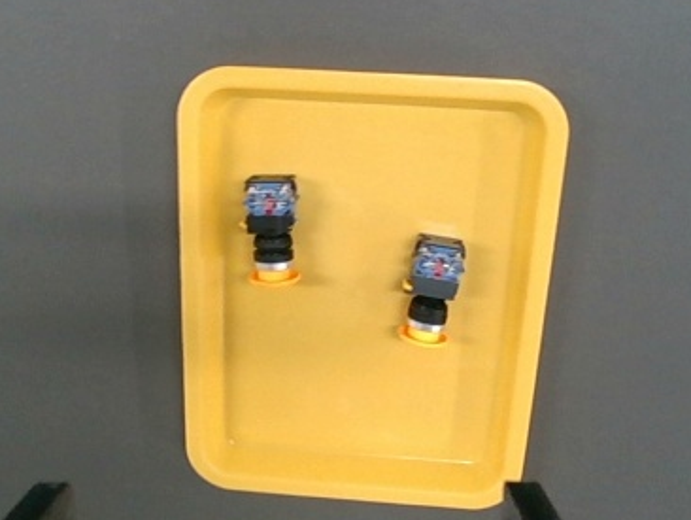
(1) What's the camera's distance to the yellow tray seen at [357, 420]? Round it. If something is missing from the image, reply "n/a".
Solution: 59 centimetres.
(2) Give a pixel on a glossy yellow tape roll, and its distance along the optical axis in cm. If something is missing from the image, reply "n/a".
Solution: n/a
